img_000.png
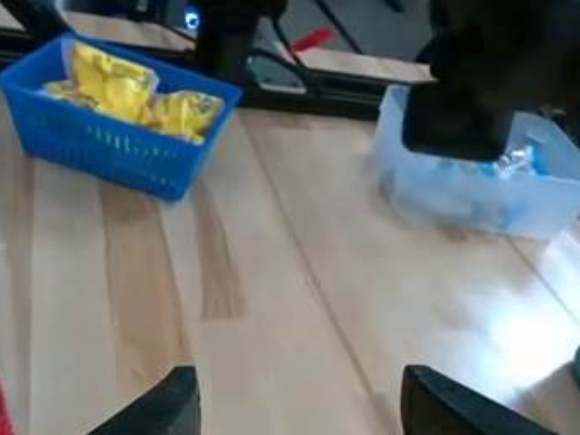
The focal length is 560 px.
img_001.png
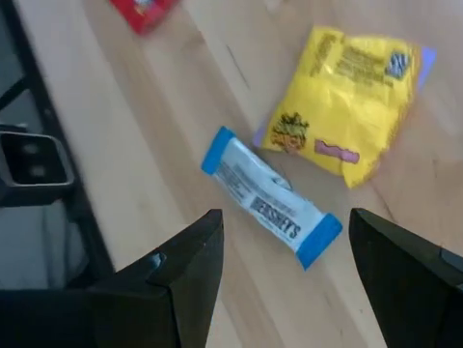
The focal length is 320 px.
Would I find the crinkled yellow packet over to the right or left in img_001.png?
Right
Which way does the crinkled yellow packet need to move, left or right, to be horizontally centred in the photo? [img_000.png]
Right
